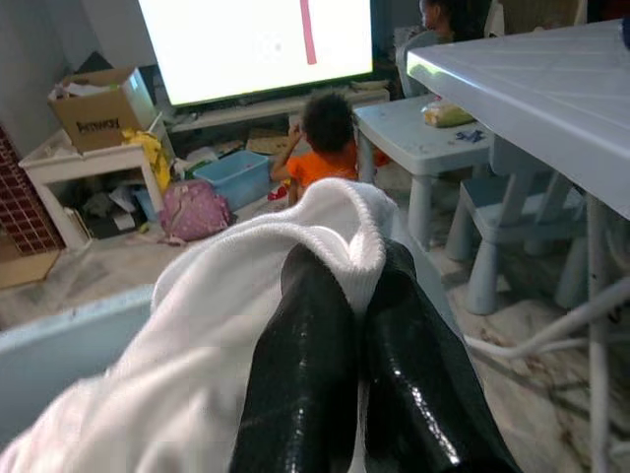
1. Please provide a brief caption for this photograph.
Black gripper holding white fabric
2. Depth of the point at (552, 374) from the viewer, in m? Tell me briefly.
It's about 0.933 metres away.
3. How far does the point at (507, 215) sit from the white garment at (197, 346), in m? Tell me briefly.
Close to 0.978 metres.
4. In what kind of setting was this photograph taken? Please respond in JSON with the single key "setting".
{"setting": "cluttered indoor room"}
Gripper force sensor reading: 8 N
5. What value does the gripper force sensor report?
8 N
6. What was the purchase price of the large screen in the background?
The purchase price of the screen cannot be determined from the photograph.
